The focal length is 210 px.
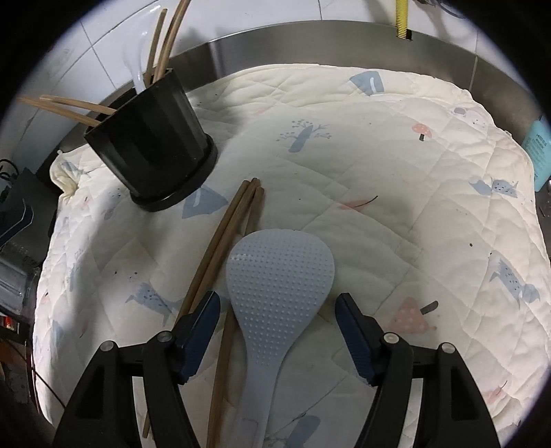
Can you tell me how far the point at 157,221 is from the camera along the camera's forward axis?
0.18 metres

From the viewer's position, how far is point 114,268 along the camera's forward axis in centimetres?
16.7

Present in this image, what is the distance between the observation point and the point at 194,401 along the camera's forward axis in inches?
4.01

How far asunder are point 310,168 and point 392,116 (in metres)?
0.13

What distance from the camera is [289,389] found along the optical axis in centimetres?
9.9

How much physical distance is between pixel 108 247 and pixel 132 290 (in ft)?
0.26

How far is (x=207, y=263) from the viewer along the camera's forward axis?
0.480ft

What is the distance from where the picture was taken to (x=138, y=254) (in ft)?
0.55

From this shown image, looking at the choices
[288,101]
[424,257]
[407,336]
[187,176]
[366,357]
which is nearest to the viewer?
[366,357]

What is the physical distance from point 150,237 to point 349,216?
0.17 m

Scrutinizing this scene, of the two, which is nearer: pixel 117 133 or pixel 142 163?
pixel 117 133

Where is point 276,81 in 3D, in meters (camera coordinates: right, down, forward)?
(0.000, -0.202, 0.219)

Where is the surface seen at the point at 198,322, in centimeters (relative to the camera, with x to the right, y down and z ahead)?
(-3.5, 3.8, 8.6)

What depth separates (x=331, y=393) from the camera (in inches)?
3.69

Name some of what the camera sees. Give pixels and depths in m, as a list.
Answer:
- pale blue rice paddle (276, 293): 0.116 m
- holder (152, 145): 0.137 m

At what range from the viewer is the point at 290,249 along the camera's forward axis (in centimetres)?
12.7

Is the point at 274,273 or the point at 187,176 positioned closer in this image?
the point at 274,273

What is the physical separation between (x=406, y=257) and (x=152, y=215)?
0.23 meters
